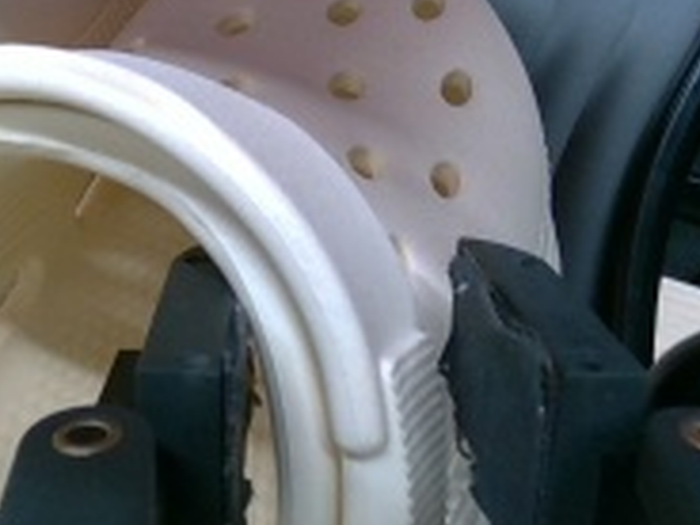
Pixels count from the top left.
Q1. What distance is the spot at pixel <622, 389> from the camera at (centimetres)?
A1. approximately 7.3 cm

Q2. What's the z-distance of the spot at pixel <583, 169> from the camera (centimetres)?
A2. approximately 22.2 cm

Q3. Let me know the depth of the spot at pixel <625, 93>. (in centimetres)
A3. approximately 23.1 cm

Q4. Camera distance of the spot at pixel <675, 1> (centimetres)?
A4. approximately 24.3 cm

Q5. I need the actual distance from the spot at pixel <622, 389> to the spot at pixel <583, 169>, not the on-screen one. (in centimetres)
A5. approximately 15.8 cm

